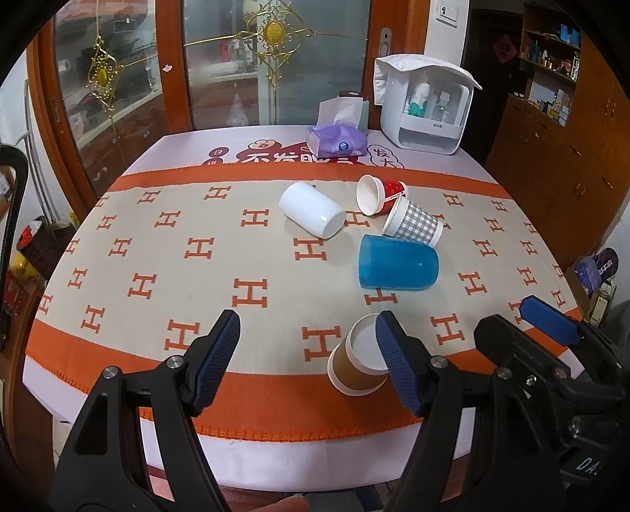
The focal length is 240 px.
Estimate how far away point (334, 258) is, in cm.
36.3
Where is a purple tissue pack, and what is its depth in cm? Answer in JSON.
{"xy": [333, 141], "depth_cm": 55.8}
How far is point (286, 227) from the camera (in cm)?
40.4
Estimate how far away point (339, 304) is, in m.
0.311
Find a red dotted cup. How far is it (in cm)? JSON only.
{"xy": [377, 194], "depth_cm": 39.8}
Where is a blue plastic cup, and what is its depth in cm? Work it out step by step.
Pixel: (392, 264)
Opposite edges: (397, 289), (399, 239)
Size in the image = sqrt((399 - 397)^2 + (289 - 239)^2) = 50 px
Real size ≈ 6.7 cm
Depth = focal length * real size / size in the image = 240 * 6.7 / 50 = 32.2 cm
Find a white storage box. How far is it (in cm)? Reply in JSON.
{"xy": [399, 75], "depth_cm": 52.3}
